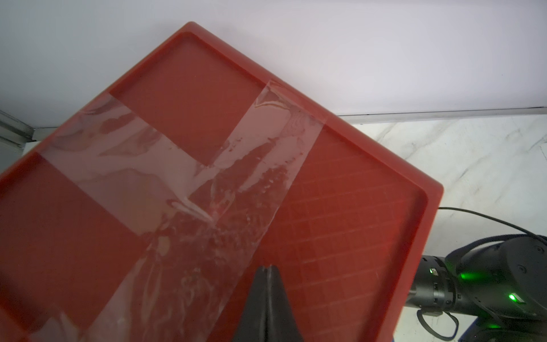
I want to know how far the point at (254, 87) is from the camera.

145 millimetres.

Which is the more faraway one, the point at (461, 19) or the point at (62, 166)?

I think the point at (461, 19).

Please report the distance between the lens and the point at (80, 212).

I'd say 117 millimetres.

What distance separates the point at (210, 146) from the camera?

Maybe 132 millimetres.

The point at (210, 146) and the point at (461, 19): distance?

I get 348 millimetres.

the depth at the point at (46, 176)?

About 121 millimetres from the camera.

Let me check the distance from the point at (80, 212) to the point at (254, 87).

Just about 136 millimetres.

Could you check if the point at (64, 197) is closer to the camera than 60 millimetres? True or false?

false

